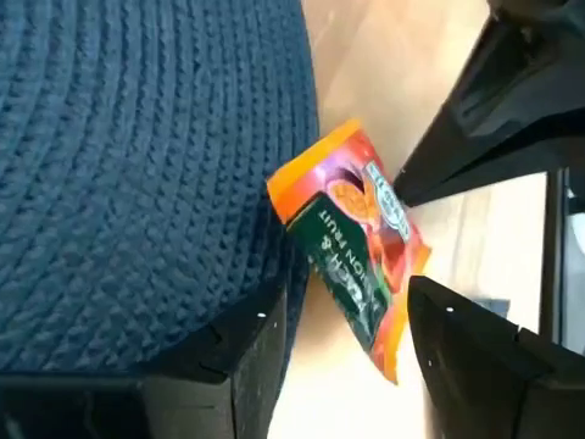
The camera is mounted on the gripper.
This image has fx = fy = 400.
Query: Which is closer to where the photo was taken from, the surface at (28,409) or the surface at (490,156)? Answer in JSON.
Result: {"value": "surface at (28,409)"}
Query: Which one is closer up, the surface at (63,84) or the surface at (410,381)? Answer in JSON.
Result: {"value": "surface at (63,84)"}
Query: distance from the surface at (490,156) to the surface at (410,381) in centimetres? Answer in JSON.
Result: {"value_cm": 9}
